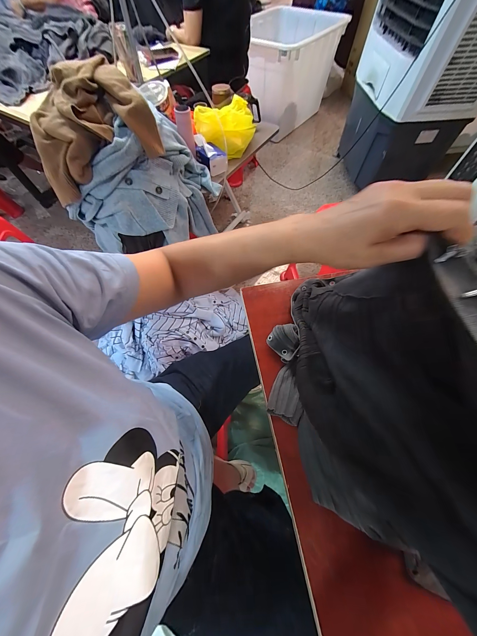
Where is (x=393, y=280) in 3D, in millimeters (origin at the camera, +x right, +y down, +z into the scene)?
(177, -43, 253)

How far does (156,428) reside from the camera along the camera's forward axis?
0.250m

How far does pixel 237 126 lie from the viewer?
909 millimetres

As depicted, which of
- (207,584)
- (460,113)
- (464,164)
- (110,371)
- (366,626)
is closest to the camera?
(110,371)

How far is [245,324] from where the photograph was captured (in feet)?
3.797

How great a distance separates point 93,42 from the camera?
3.033 ft

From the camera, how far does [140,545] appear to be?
187mm

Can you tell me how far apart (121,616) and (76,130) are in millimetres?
908

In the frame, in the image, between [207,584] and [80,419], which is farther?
[207,584]

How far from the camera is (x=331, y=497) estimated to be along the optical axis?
0.321 m

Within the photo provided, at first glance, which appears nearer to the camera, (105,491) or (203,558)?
(105,491)

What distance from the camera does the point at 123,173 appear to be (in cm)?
68.3

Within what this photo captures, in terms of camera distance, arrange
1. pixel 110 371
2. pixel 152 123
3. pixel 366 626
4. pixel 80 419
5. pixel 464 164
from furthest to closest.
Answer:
pixel 464 164
pixel 152 123
pixel 366 626
pixel 110 371
pixel 80 419

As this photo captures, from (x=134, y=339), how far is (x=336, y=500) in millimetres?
950

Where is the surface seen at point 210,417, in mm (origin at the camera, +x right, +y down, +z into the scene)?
(-60, 215, 479)

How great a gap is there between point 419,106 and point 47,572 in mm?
1717

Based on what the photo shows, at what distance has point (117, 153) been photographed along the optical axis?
2.079 feet

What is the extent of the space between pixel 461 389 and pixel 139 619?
1.164ft

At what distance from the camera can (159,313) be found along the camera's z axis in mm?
992

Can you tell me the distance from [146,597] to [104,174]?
88.1 cm

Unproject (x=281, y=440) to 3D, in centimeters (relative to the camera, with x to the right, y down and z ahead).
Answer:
(7.1, 20.4, 36.9)

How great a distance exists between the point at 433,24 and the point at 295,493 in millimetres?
1570

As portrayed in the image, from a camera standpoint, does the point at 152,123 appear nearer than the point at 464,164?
Yes
